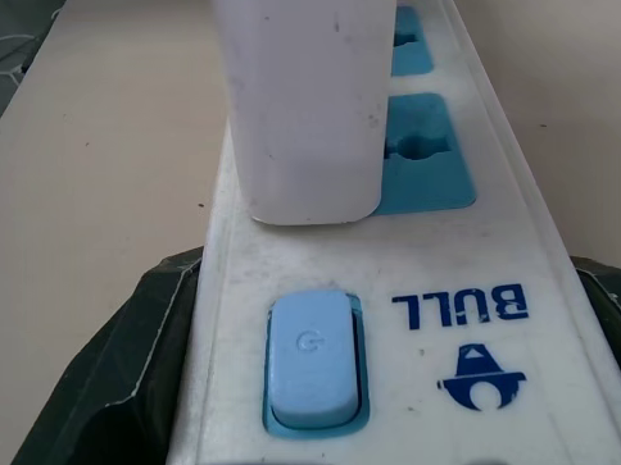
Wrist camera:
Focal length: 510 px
**Say whether the blue switch seen at [309, 358] is located less than 0.033 metres from the camera that shot this. Return a boolean.**
false

**The power strip seen at [444, 229] is how far from the camera (m)?**
~0.077 metres

**Need depth of the spot at [264, 242] from the camera. In m, please.**
~0.078 metres

**Estimate the camera's range to the spot at [279, 318]. In m, please.**
~0.068 metres

